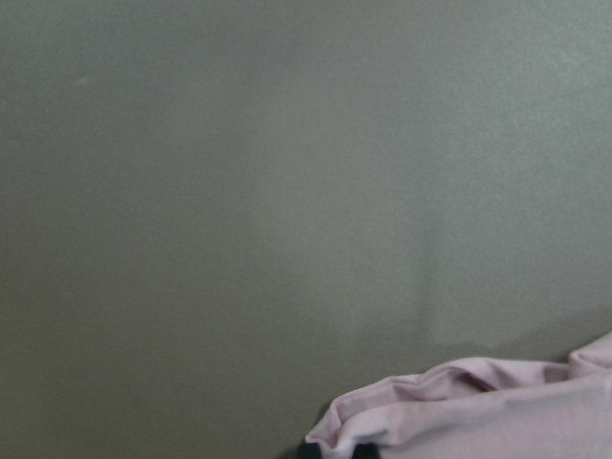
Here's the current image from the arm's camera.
In three-dimensional space, how far apart are the spot at pixel (35, 51) and the spot at pixel (586, 263)? Use a full sentence.

Between the spot at pixel (35, 51) and the spot at pixel (586, 263), the distance is 232 millimeters.

Estimate how far the spot at pixel (578, 73) lies from the spot at pixel (531, 186) in the physical scene. Use a full sentence.

The direct distance between the spot at pixel (531, 186) and the spot at pixel (578, 73) works out to 56 millimeters.

Check whether the distance from the camera to the spot at pixel (578, 73) exceeds 310 millimeters. Answer yes or no.

no

What's the depth of the spot at pixel (594, 130) in this frame? Use a full sentence.

Measured from the camera, the spot at pixel (594, 130) is 182 millimeters away.

What's the distance to the spot at pixel (35, 51) from the camera position? Use a full sentence.

The z-distance from the camera to the spot at pixel (35, 51) is 175 millimeters.

What's the camera's distance to the spot at pixel (238, 310)? Use a full sentence.

From the lens, the spot at pixel (238, 310) is about 163 millimeters away.

How far does the camera sit from the spot at pixel (531, 186)? Use a full sentence.

By my estimate, the spot at pixel (531, 186) is 177 millimeters from the camera.

